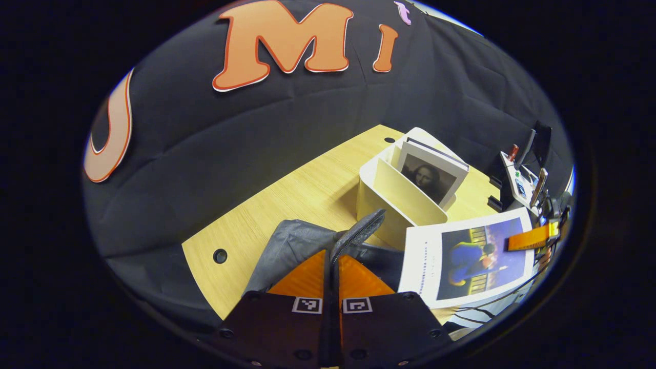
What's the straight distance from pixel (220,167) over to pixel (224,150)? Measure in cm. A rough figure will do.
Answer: Somewhere around 6 cm.
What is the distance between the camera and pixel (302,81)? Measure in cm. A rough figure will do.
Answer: Maybe 36 cm.
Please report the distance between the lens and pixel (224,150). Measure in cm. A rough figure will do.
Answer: The camera is 35 cm from pixel (224,150).
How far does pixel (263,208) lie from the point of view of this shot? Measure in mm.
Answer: Somewhere near 516 mm.
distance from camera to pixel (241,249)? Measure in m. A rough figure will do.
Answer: About 0.41 m.
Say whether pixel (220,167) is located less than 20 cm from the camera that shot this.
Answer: No
